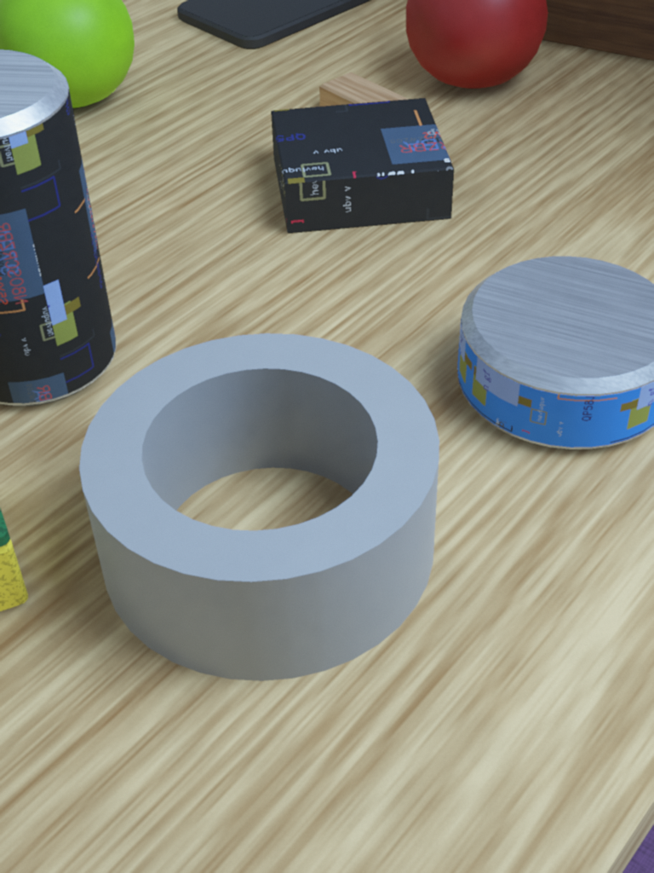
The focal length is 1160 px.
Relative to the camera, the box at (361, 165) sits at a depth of 54.0 cm.
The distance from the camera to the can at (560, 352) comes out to 42.5 cm.
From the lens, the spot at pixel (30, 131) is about 38.9 cm away.
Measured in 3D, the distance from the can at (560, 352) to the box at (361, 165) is 16.5 cm.
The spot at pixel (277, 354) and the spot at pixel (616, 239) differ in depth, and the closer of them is the spot at pixel (277, 354).
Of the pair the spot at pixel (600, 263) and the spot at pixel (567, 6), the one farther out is the spot at pixel (567, 6).
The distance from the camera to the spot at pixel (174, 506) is 41.7 cm.
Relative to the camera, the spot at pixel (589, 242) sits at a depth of 53.9 cm.
